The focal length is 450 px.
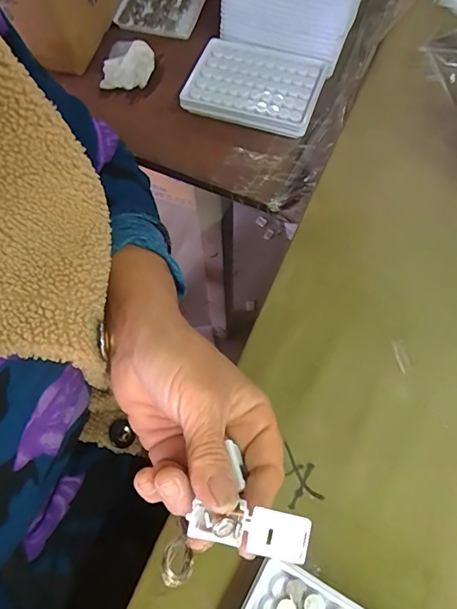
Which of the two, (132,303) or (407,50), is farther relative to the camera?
(407,50)

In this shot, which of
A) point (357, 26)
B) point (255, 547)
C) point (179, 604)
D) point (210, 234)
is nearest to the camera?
point (255, 547)

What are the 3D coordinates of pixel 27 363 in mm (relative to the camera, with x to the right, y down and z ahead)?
(-118, 35, 263)

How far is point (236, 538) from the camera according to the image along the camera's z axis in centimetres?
21.0

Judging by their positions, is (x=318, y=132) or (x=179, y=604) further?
(x=318, y=132)

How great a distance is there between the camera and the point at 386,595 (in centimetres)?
27.0

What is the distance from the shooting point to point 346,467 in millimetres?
295

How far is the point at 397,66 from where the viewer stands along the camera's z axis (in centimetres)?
44.2

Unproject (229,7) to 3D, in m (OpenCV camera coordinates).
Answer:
(0.001, -0.298, 0.450)

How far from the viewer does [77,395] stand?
308 millimetres

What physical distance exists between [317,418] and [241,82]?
34.0 cm

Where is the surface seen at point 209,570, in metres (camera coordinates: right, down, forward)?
(-0.012, 0.162, 0.274)

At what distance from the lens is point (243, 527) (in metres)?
0.210

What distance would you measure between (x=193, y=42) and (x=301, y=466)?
45.2 cm

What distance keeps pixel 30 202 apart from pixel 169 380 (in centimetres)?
12.8

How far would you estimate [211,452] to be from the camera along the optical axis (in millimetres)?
219

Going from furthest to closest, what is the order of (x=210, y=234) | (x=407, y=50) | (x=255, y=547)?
1. (x=210, y=234)
2. (x=407, y=50)
3. (x=255, y=547)

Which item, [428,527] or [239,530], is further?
[428,527]

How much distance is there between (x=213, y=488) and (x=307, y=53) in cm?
42.7

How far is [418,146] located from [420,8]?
0.579ft

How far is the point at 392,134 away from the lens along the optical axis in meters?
0.425

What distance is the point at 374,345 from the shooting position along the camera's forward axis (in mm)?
326

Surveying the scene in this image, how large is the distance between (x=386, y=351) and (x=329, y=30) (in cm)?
31.8
